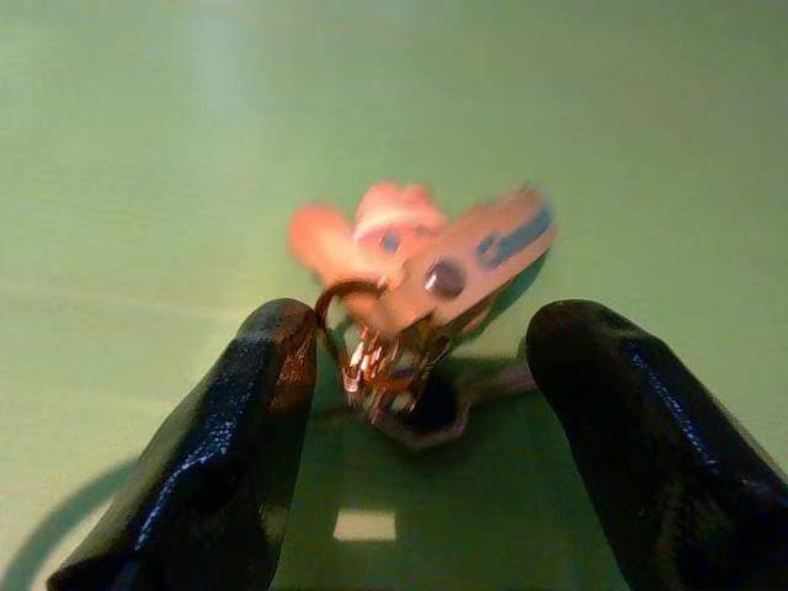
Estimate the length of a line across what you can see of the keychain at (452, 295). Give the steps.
Actual span ≈ 4.6 cm
Edges: (325, 341), (525, 270)
Span in pixels = √((525 - 325)² + (341 - 270)²) = 212 px
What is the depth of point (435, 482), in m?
0.099
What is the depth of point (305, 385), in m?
0.089
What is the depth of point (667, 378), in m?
0.067
